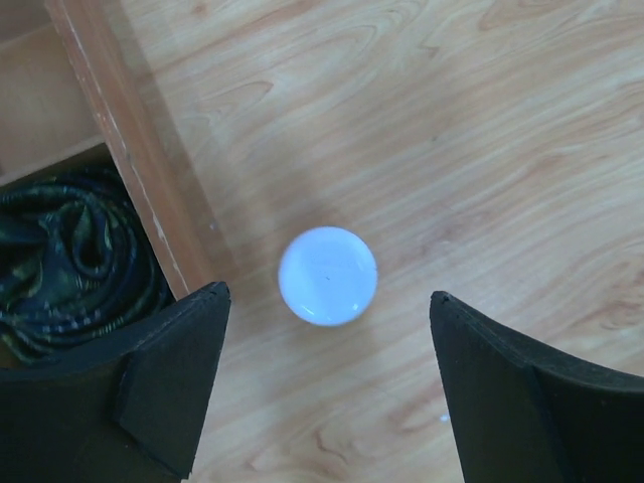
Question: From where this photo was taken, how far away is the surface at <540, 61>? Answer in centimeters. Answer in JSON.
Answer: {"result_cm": 21}

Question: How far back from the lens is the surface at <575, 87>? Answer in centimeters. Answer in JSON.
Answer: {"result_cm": 21}

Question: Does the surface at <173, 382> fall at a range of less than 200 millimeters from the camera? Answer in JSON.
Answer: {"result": true}

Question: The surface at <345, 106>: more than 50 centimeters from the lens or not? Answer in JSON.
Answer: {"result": false}

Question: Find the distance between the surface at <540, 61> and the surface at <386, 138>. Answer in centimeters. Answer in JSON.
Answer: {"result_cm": 9}

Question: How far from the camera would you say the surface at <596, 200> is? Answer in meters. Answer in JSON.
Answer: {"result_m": 0.21}

